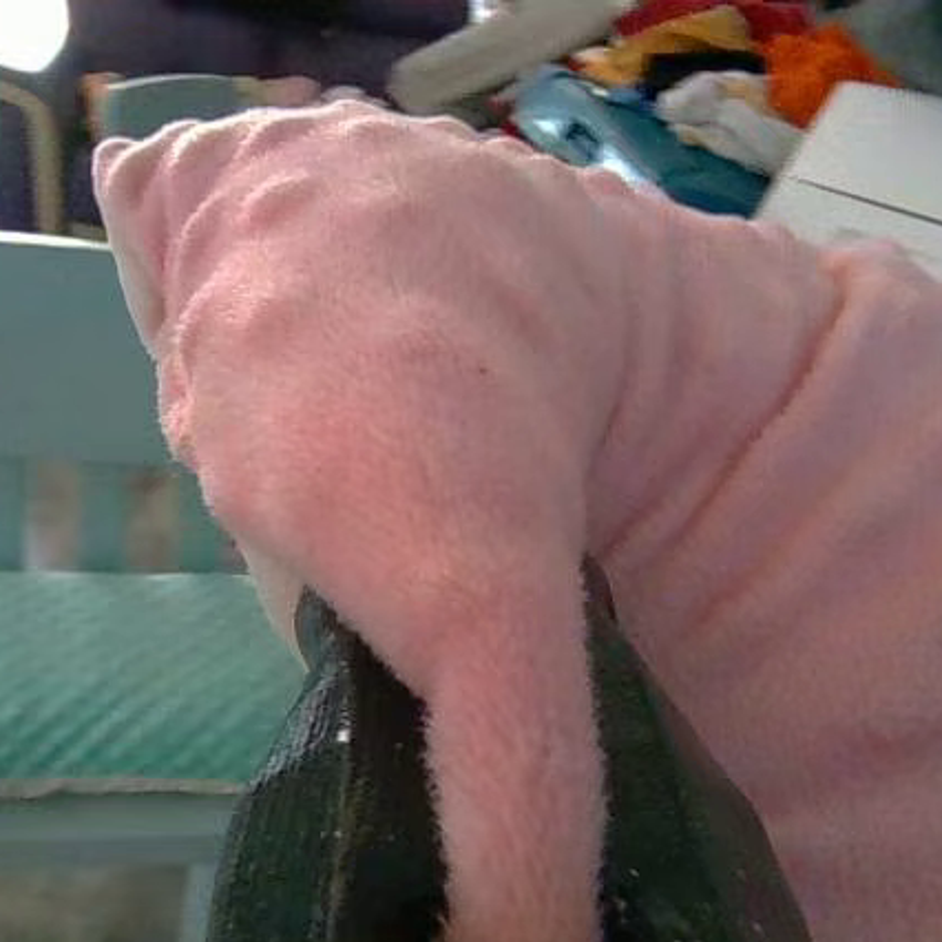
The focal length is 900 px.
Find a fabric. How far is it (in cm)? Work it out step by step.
Location: (717, 111)
Edges: (716, 150), (746, 74)
Size in pixels = √((746 − 716)² + (150 − 74)²) = 82 px
Physical size ≈ 9.5 cm
Depth = focal length × physical size / size in pixels = 900 × 9.5 / 82 = 104.3 cm
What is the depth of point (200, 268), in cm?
11.7
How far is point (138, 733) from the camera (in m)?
0.61
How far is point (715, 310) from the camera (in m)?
0.11
